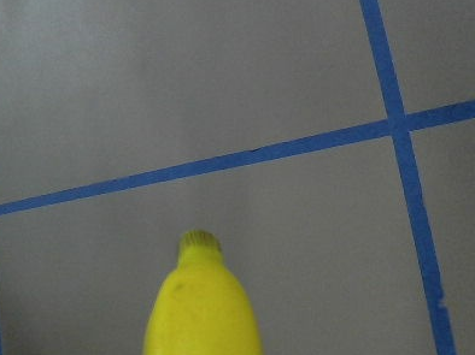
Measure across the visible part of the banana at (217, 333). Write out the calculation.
True size ≈ 3.3 cm
Endpoints: (146, 333), (258, 333)
Apparent size = 258 - 146 = 112 px
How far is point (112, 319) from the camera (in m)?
0.456
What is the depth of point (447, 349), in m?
0.309
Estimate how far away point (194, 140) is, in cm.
41.2
